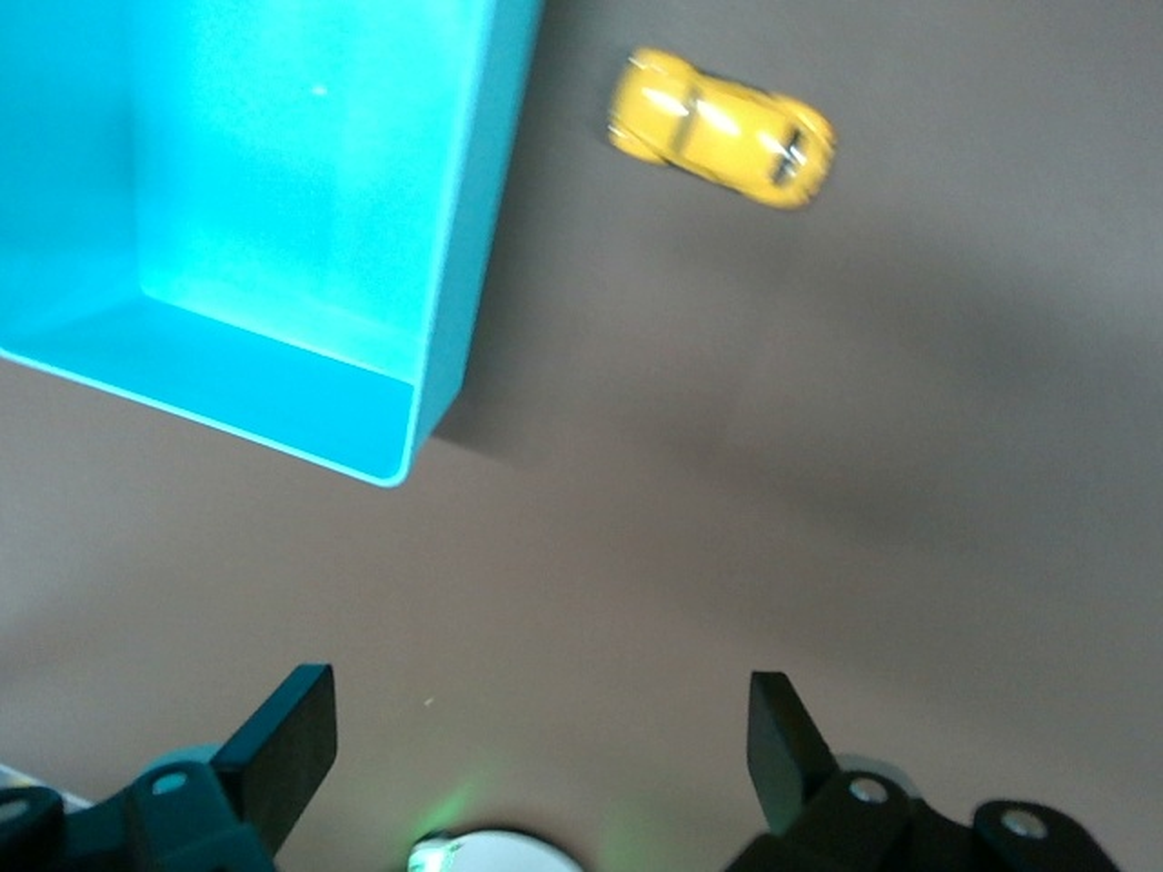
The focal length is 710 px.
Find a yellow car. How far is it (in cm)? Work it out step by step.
Pixel: (756, 144)
Opposite edges: (617, 92), (827, 169)
Size in the image = sqrt((827 - 617)^2 + (169 - 92)^2) = 224 px
Real size: about 10.9 cm
Depth = focal length * real size / size in the image = 710 * 10.9 / 224 = 34.5 cm
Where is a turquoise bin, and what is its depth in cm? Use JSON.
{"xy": [251, 186], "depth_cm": 40.9}
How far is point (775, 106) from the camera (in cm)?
32.0
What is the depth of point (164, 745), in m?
0.650
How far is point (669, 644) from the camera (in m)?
0.493
